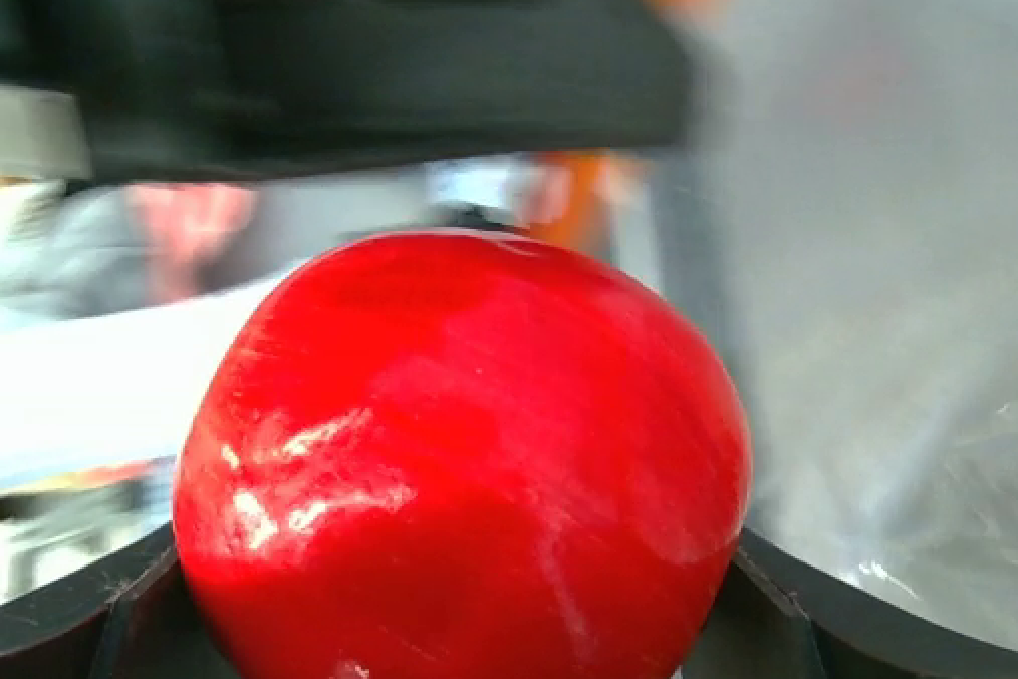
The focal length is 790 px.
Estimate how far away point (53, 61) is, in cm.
8.0
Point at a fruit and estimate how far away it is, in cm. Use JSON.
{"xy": [464, 599], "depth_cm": 8.2}
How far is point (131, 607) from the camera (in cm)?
8.5
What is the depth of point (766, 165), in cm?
36.0
